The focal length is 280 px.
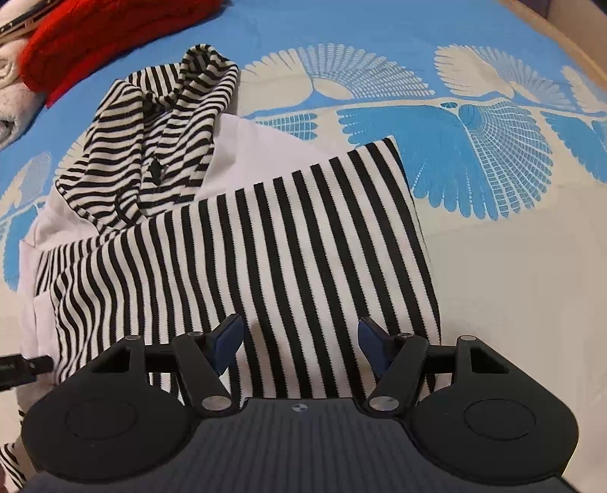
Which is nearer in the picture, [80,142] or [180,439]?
[180,439]

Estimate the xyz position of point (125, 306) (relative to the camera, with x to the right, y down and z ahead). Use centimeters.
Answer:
(-15.5, 4.5, 21.6)

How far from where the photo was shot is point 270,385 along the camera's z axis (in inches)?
6.98

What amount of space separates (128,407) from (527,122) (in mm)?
430

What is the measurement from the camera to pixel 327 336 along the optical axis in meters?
0.185

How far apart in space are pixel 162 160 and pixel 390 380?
0.984 ft

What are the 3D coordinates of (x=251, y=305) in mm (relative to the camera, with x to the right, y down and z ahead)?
(-35, 36, 201)

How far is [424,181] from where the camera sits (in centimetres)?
23.2

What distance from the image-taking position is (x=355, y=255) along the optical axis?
20.1 centimetres

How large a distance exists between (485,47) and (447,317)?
47.3cm

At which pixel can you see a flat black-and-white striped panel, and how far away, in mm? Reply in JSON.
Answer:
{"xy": [303, 247], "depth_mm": 211}

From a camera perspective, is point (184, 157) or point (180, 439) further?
point (184, 157)

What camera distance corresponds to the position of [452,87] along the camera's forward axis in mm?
275

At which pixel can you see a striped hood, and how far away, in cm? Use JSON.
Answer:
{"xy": [159, 125], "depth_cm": 29.6}

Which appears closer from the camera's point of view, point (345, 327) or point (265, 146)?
point (345, 327)

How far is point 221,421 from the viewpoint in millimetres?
50

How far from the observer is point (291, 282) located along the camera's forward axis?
0.666 feet

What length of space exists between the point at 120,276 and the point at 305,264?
0.169 metres

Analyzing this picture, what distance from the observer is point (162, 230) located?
0.228m
